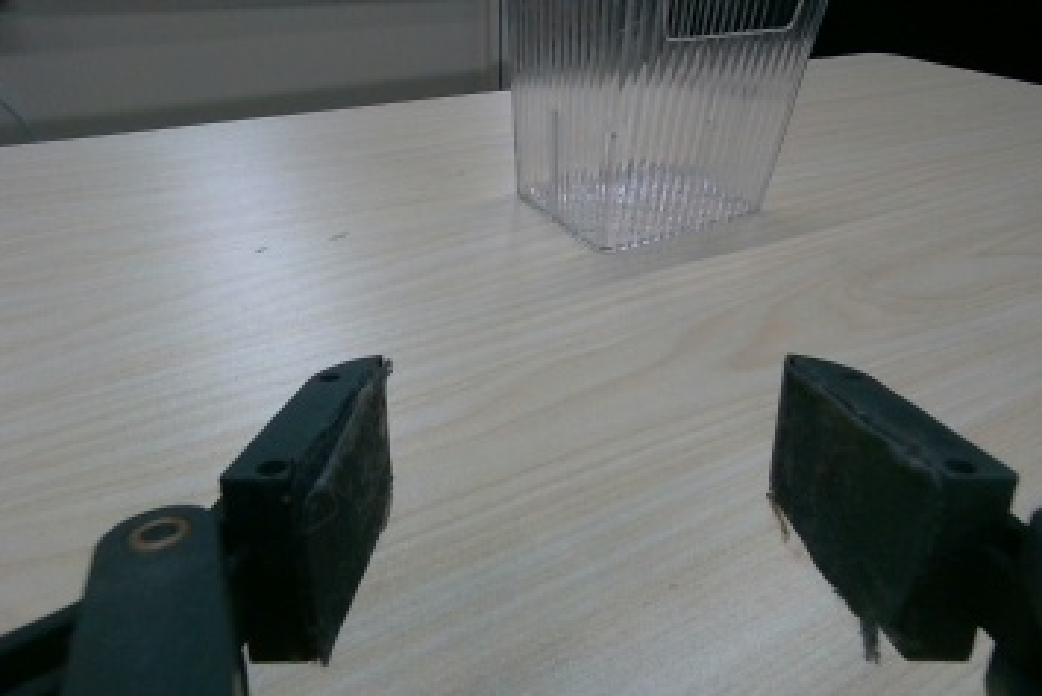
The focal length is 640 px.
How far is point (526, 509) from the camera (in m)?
0.160
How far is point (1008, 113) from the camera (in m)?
0.479
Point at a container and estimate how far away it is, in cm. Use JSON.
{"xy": [653, 80], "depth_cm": 23.3}
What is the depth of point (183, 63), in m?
1.343
